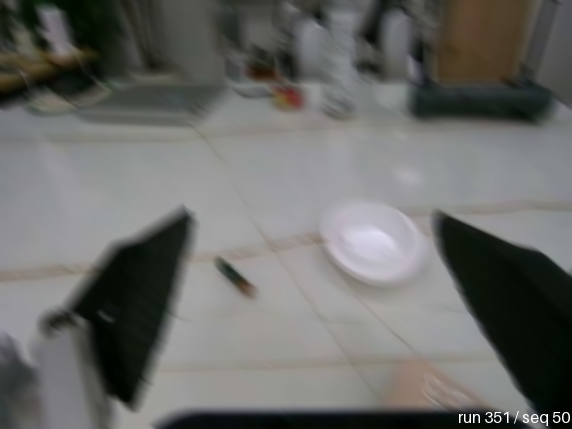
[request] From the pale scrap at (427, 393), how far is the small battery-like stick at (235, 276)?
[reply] They're about 17.1 cm apart.
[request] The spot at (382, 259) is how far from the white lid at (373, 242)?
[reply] Best guess: 1.9 cm.
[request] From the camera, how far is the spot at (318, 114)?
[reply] Depth: 56.9 cm.
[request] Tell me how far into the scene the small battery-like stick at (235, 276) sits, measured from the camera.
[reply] Roughly 27.6 cm.
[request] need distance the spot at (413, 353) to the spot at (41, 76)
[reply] That's roughly 173.1 cm.
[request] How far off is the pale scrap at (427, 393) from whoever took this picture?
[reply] The depth is 19.3 cm.
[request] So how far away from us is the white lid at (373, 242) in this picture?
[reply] About 29.2 cm.
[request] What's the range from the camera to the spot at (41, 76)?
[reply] 131.9 cm or so.
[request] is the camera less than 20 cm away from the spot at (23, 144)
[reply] nope
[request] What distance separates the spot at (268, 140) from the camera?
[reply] Its depth is about 50.6 cm.
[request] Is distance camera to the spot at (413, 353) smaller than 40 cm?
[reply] yep
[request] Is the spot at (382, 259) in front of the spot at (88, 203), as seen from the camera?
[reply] yep
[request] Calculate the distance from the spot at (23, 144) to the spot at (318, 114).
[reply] They're about 60.2 cm apart.
